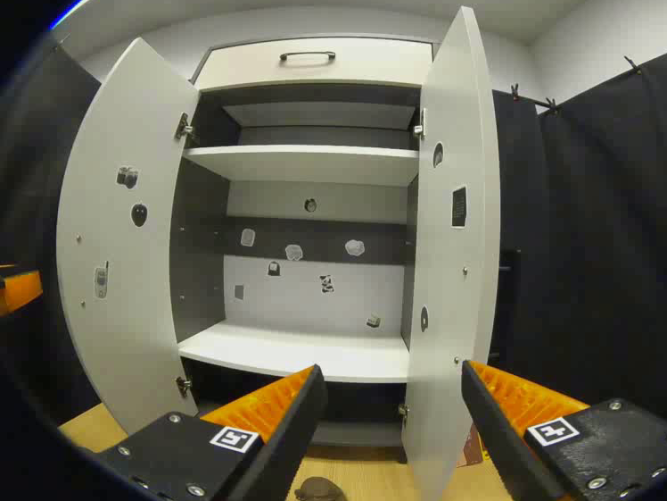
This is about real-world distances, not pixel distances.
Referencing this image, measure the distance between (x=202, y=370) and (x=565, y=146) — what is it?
155.9 cm

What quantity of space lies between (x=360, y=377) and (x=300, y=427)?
41.0 centimetres

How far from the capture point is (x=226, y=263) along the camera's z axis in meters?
0.78

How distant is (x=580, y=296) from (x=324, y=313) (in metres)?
0.92

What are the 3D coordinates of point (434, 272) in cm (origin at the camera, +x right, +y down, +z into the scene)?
(12.4, 3.3, 33.5)

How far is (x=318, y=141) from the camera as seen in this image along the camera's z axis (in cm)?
76.3

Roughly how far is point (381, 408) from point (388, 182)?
65.7 centimetres

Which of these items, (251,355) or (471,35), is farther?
(251,355)

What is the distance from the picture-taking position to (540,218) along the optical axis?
2.903ft

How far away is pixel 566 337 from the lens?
0.76 metres

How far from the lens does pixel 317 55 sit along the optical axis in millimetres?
473

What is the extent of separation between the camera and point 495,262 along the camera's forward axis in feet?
0.62

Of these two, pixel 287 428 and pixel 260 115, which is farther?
pixel 260 115

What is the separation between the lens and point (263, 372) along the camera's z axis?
0.49 metres

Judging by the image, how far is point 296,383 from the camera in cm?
13.4

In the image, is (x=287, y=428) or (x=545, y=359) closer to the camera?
(x=287, y=428)

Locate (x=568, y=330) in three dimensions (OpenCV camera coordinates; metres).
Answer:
(0.852, 0.371, 0.754)
